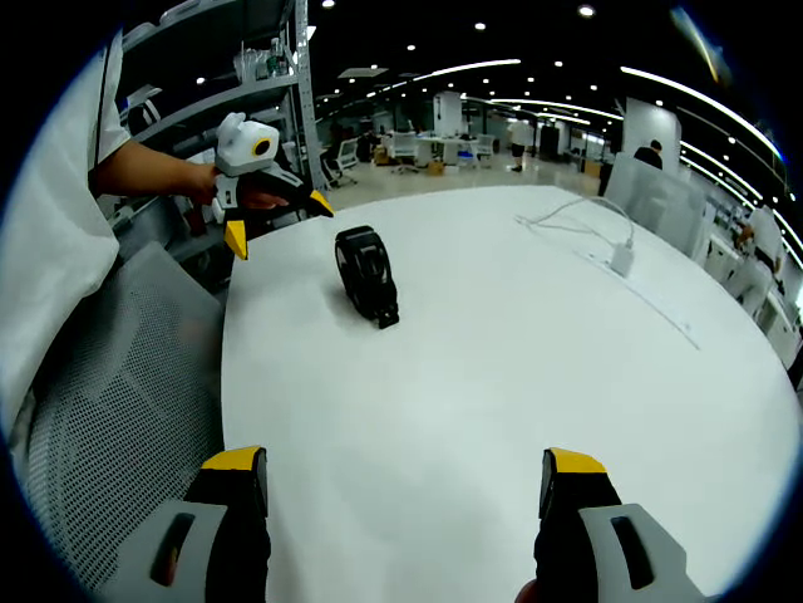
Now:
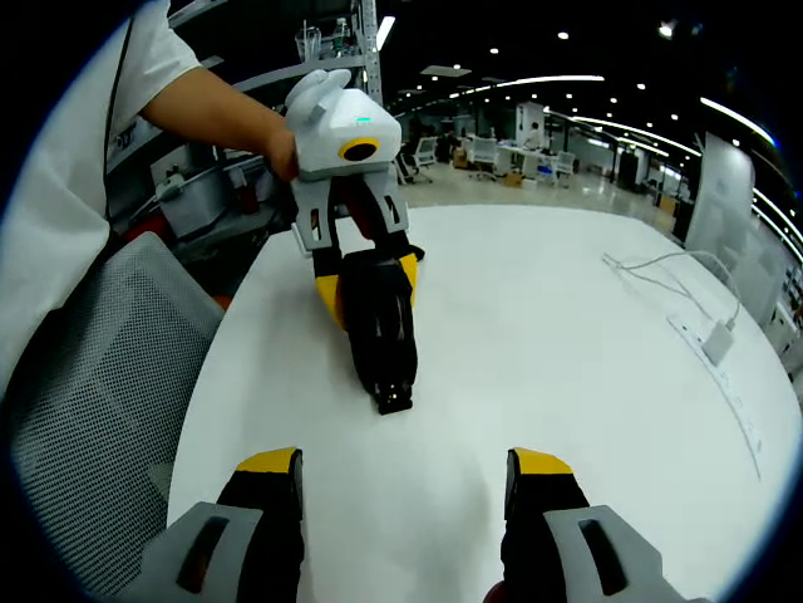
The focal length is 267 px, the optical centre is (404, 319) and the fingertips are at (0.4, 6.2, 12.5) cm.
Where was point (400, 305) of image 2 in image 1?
[383, 258]
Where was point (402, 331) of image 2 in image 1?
[385, 273]
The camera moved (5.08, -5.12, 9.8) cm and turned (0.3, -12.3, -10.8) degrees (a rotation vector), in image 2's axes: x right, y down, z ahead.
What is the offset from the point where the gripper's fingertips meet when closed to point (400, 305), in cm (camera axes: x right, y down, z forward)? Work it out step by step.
Match in image 1: (383, 258)
Lens distortion: small
Without the rotation = (383, 258) rotated by (-0.3, 12.3, 10.8) degrees = (452, 261)
Shift in x = 452 − 400 = 52 px
Pixels from centre = 452 − 404 = 48 px
Depth = (focal length × move right − pixels from centre × move ahead) ÷ shift = (267 × 5.08 − 48 × 9.8) ÷ 52 = (1356.36 − 470.4) ÷ 52 = 885.96 ÷ 52 = 17.0 cm
Right of the camera = (x − centre x) × depth ÷ focal length = (400 − 404) × 17.0 ÷ 267 = -0.3 cm
Down from the camera = (y − centre y) × depth ÷ focal length = (305 − 319) × 17.0 ÷ 267 = -0.9 cm
From the fingertips = (right, down, depth) − fingertips = (-0.3, -0.9, 17.0) − (0.4, 6.2, 12.5) = (-0.7, -7.1, 4.5) cm
Between the fingers? no
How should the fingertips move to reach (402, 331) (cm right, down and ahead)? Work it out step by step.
Match in image 1: (385, 273)
Lens distortion: small
Without the rotation = (385, 273) rotated by (-0.3, 12.3, 10.8) degrees = (451, 277)
Shift in y = 277 − 331 = -54 px
Pixels from centre = 277 − 319 = -42 px
Depth = (focal length × move down − pixels from centre × move ahead) ÷ shift = (267 × (-5.12) − (-42) × 9.8) ÷ (-54) = (-1367.04 − (-411.6)) ÷ (-54) = -955.44 ÷ (-54) = 17.7 cm
Right of the camera = (x − centre x) × depth ÷ focal length = (402 − 404) × 17.7 ÷ 267 = -0.1 cm
Down from the camera = (y − centre y) × depth ÷ focal length = (331 − 319) × 17.7 ÷ 267 = 0.8 cm
From the fingertips = (right, down, depth) − fingertips = (-0.1, 0.8, 17.7) − (0.4, 6.2, 12.5) = (-0.5, -5.4, 5.2) cm
Between the fingers? no
